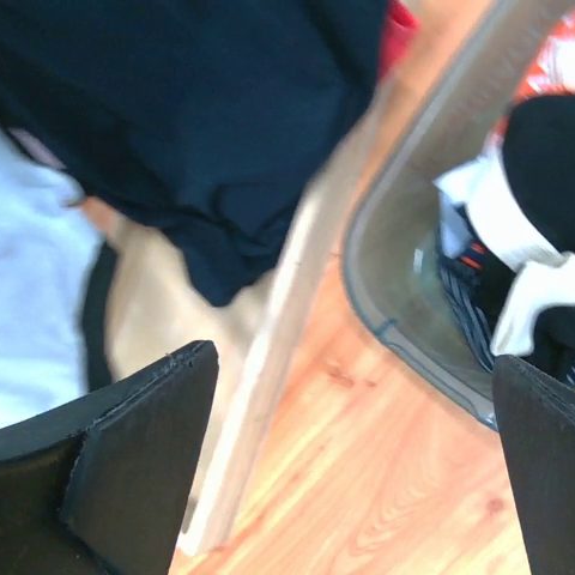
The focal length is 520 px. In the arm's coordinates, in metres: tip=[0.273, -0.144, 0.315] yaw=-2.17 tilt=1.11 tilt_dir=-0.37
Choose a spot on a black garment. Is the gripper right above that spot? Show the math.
Black garment: at (192, 101)
Going straight down, the gripper lands at: (511, 382)
Offset right in the image ≈ -0.241 m
Offset up in the image ≈ 0.236 m
Image right, in the arm's axes = (cos(yaw), sin(yaw)) = (cos(-2.17), sin(-2.17)) = (-0.564, -0.826)
Image up, in the arm's axes = (-sin(yaw), cos(yaw)) = (0.826, -0.564)
Move = offset right × image right + offset up × image up = -0.241 × (-0.564, -0.826) + 0.236 × (0.826, -0.564) = (0.331, 0.066) m
New position = tip + move = (0.273, -0.144) + (0.331, 0.066) = (0.604, -0.078) m
Distance to move = √(0.331² + 0.066²) = 0.338 m
Lined up (within 0.02 m)? 0.338 ≥ 0.02, so no
